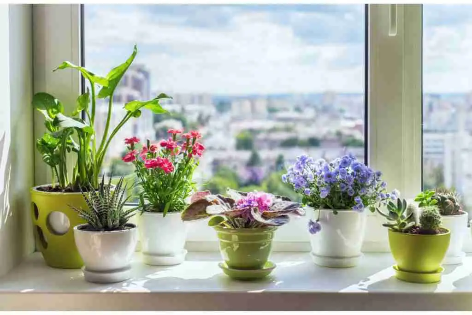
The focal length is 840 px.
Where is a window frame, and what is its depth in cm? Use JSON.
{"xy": [378, 100], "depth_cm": 189.3}
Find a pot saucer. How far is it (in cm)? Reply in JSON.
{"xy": [248, 272], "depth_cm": 167.8}
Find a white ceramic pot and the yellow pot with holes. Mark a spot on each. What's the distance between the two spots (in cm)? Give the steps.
White ceramic pot: at (106, 253), depth ≈ 165.3 cm
Yellow pot with holes: at (57, 227), depth ≈ 178.0 cm
Offset across the image ≈ 13.1 cm
Depth offset = 178.0 - 165.3 = 12.7 cm
Straight-line distance = √(offset across the image² + depth offset²) = √(13.1² + 12.7²) = 18.2 cm
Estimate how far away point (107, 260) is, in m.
1.660
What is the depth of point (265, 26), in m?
1.931
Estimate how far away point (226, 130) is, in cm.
193.9
